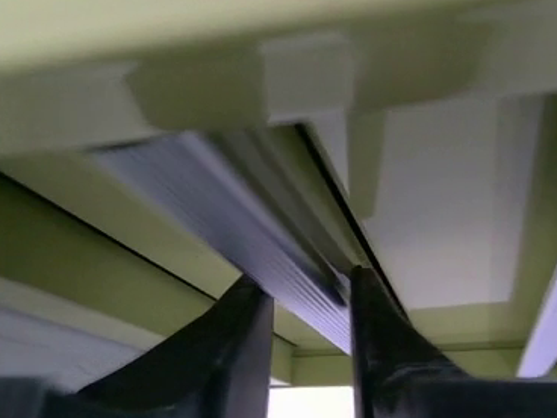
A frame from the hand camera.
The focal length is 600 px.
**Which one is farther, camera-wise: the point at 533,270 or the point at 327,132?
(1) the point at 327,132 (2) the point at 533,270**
(2)

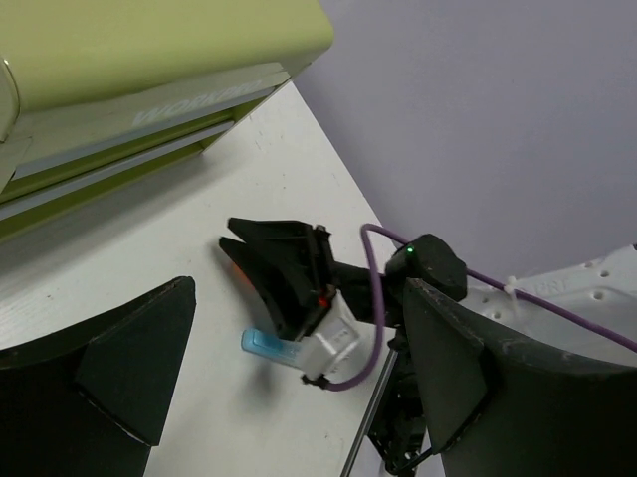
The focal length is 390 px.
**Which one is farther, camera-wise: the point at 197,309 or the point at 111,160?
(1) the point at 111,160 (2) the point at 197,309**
(2)

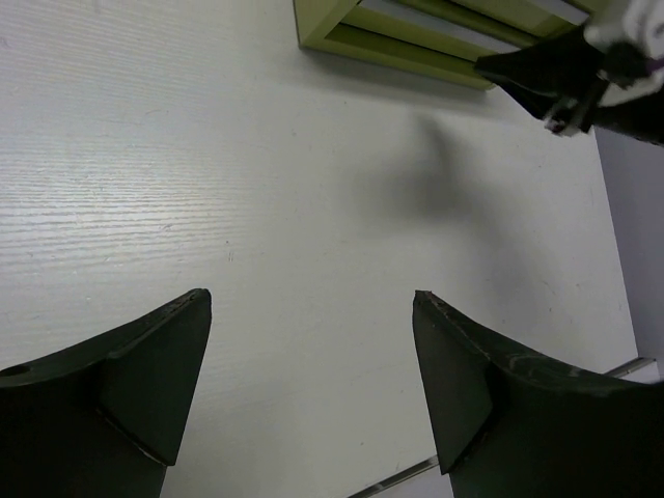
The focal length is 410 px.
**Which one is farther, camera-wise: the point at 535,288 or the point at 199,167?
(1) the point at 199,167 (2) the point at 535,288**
(2)

